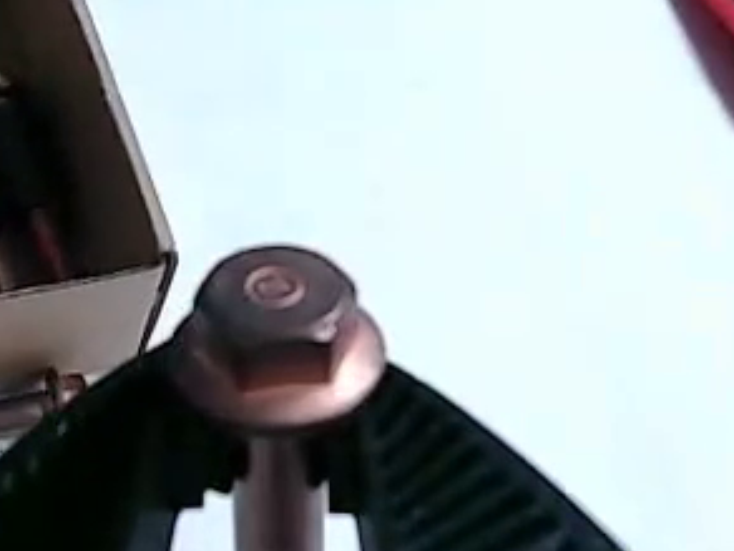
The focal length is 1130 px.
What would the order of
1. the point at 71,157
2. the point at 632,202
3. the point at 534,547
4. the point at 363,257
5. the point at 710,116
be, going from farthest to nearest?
1. the point at 710,116
2. the point at 632,202
3. the point at 363,257
4. the point at 71,157
5. the point at 534,547

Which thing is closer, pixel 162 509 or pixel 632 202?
pixel 162 509

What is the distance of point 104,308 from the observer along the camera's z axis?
0.28m

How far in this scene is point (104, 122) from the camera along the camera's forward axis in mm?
293

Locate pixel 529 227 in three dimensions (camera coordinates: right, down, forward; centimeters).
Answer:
(5.4, -1.6, 38.4)

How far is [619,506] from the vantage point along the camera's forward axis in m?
0.34

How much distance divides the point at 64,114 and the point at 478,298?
5.49 inches

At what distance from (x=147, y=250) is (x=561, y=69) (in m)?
0.21

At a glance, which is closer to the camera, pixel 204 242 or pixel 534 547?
pixel 534 547

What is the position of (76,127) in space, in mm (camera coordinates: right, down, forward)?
(-81, -41, 311)

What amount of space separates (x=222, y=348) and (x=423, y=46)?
12.34 inches

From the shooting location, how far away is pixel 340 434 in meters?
0.12

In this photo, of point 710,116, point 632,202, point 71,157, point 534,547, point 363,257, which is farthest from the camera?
point 710,116

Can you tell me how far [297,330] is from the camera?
11.7cm

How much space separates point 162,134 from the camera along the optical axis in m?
0.36

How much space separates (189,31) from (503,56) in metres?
0.12

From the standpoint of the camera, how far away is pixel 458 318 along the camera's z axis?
1.164ft

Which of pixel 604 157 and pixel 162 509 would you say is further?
pixel 604 157

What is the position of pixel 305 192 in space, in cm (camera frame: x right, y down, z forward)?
(-2.0, -2.7, 36.2)

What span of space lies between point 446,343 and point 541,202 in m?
0.07

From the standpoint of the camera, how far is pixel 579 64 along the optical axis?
437 mm

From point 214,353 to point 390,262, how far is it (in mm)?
242

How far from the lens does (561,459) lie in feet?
1.11
